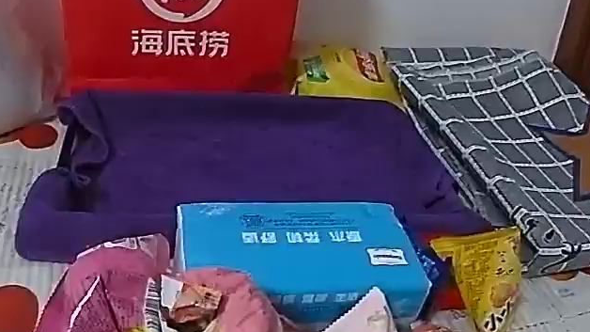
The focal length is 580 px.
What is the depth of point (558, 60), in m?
0.736
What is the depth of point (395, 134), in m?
0.562
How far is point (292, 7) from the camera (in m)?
0.536
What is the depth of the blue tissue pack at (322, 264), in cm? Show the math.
Actual span ~ 15.6 cm
Opposite edges: (176, 264), (420, 264)
Span in pixels = 420 - 176 = 244 px
Depth = focal length * actual span / span in pixels = 580 * 15.6 / 244 = 37.1 cm
